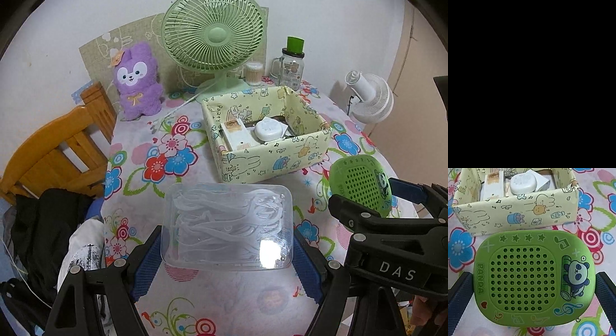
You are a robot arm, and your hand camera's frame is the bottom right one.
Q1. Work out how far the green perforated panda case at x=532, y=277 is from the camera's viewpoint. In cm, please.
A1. 10.9 cm

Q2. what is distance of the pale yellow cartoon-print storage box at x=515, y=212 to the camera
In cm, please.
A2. 23.3 cm

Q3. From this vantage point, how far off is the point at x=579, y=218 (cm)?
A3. 30.1 cm

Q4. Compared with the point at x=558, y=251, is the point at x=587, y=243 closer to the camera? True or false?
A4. false

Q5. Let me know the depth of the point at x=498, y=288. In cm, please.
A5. 11.0 cm

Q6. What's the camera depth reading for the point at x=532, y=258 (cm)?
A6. 11.1 cm

